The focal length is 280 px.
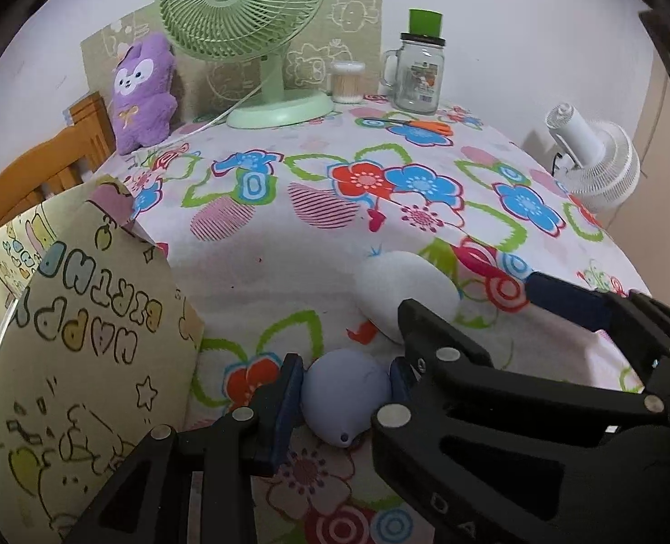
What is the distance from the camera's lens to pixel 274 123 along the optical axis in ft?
1.117

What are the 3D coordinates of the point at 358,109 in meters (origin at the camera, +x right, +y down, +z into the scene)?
(0.035, -0.261, 0.391)

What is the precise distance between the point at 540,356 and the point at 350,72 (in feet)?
1.536

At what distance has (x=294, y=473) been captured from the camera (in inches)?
3.66

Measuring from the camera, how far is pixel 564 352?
12.1cm

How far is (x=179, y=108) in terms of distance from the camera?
41.7cm

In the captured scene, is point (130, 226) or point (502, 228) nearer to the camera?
point (130, 226)

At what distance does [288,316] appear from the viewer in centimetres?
14.5

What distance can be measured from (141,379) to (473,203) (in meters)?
0.253

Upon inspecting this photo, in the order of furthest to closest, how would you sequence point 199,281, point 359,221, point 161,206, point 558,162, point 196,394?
point 558,162
point 161,206
point 359,221
point 199,281
point 196,394

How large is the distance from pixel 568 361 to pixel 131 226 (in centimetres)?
22.5

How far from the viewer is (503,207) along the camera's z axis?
213 mm

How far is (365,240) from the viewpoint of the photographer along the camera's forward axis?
0.593 ft

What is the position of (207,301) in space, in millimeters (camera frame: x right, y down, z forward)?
(-75, 16, 152)

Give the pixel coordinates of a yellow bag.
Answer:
[69,382]

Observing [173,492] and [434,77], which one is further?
[434,77]

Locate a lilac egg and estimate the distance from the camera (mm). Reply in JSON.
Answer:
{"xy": [344, 397], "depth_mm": 103}

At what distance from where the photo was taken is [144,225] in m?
0.207

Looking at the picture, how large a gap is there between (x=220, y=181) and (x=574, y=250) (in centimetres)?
33.3
